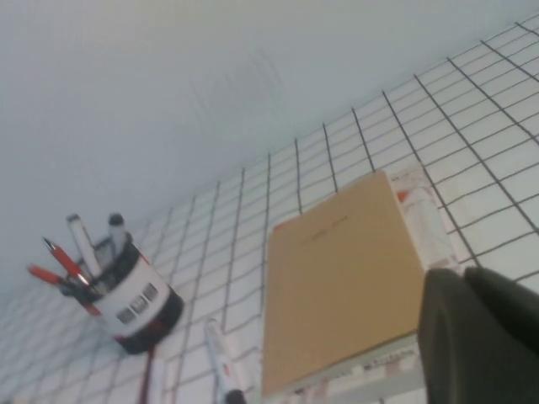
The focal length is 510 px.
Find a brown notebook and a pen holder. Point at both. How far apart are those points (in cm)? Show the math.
Brown notebook: at (345, 271), depth: about 41.6 cm
Pen holder: at (139, 309), depth: about 53.5 cm
Offset in the image plane: about 20.4 cm
Depth offset = 53.5 - 41.6 = 11.9 cm
Straight-line distance = sqrt(offset in the image plane^2 + depth offset^2) = sqrt(20.4^2 + 11.9^2) = 23.6 cm
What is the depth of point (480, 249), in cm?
39.2
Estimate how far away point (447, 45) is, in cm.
71.0
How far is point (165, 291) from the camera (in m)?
0.563
